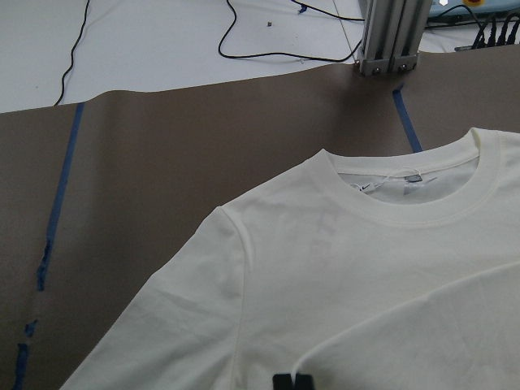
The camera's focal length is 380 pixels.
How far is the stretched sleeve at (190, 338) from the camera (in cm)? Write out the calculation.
Actual size ≈ 11.1 cm
Edge pixels: (137, 295), (231, 371)
Apparent size = √((231 - 137)² + (371 - 295)²) = 121 px
Depth = focal length · actual size / apparent size = 380 · 11.1 / 121 = 34.9 cm
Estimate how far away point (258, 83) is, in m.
0.489
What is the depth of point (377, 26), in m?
0.414
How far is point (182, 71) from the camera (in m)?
0.679
